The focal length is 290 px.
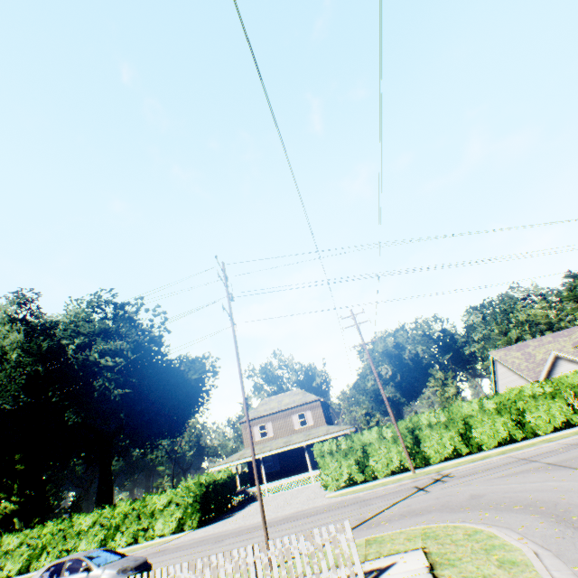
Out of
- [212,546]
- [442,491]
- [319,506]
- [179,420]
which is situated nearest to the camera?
[442,491]

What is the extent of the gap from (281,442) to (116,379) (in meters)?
28.1

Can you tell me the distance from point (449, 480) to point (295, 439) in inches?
791

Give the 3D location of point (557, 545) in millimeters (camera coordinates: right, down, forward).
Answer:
(5691, 5442, 6121)

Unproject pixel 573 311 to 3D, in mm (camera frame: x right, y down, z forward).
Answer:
(71542, 5556, 72562)

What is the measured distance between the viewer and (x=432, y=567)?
6.42 metres

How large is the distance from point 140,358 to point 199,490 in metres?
31.5

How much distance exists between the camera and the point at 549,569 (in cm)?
536

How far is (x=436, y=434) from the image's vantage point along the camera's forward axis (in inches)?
804

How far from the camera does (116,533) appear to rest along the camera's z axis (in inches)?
877

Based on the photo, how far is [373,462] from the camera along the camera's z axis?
20.5 m

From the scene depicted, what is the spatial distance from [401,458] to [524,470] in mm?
9017

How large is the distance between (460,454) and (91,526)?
29.9 m

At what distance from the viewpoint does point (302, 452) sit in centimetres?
3309

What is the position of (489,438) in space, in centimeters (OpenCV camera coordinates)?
(1370, 1024, 1980)

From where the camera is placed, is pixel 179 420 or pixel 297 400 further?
pixel 179 420

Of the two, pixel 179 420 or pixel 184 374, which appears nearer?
pixel 184 374

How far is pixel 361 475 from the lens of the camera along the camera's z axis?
2062 centimetres

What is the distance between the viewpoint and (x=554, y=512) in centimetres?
764

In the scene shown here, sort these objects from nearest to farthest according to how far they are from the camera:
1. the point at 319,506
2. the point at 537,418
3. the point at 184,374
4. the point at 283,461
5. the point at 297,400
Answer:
the point at 319,506 < the point at 537,418 < the point at 283,461 < the point at 297,400 < the point at 184,374

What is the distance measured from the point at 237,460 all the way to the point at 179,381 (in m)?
24.5

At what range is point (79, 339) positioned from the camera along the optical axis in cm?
4512

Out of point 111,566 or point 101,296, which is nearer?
point 111,566
